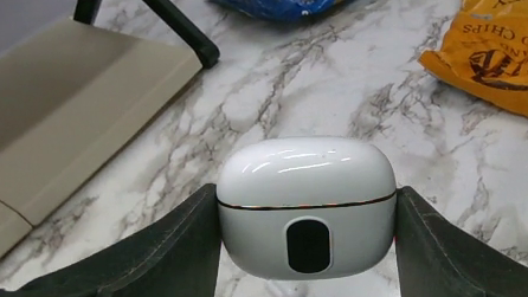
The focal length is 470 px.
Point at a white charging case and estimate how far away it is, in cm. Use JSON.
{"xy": [307, 202], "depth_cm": 12.8}
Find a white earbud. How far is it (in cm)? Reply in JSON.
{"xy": [288, 294], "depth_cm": 33.9}
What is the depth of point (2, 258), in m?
0.387
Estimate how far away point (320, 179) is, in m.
0.128
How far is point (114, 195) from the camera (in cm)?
42.2
